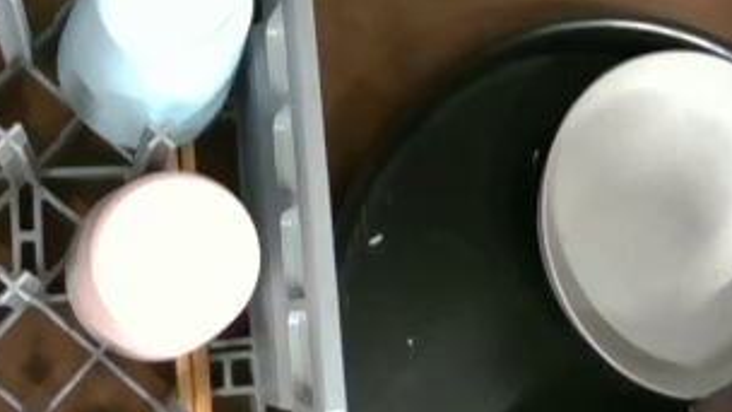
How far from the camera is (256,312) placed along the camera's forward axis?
0.347 meters

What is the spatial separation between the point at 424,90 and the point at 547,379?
163 millimetres

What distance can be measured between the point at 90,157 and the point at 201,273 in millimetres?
121

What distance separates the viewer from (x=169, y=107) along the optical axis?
0.301 m

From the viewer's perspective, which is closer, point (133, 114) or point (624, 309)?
point (133, 114)

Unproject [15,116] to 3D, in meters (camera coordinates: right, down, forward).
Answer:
(-0.159, -0.040, 0.342)

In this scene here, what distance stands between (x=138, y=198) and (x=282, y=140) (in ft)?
0.251

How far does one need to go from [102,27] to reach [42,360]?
0.154 meters

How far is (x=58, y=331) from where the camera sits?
1.099 ft

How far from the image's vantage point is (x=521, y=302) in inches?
16.35

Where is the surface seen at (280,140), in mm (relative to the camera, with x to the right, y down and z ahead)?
(-35, -26, 317)

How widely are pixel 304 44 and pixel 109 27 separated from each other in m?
0.071

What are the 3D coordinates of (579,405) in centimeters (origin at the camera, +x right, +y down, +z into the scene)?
(11.0, 10.5, 41.7)

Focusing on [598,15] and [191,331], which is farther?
[598,15]

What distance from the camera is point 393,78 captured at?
414 mm

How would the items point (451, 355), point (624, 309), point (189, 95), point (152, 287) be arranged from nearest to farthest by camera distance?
1. point (152, 287)
2. point (189, 95)
3. point (451, 355)
4. point (624, 309)

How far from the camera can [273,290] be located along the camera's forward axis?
325mm

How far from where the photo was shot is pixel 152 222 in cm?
25.6

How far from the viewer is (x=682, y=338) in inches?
17.38

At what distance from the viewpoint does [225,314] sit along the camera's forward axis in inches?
10.25

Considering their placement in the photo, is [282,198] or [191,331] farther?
[282,198]

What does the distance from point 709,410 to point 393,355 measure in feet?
0.598

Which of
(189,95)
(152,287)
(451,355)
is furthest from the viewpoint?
(451,355)
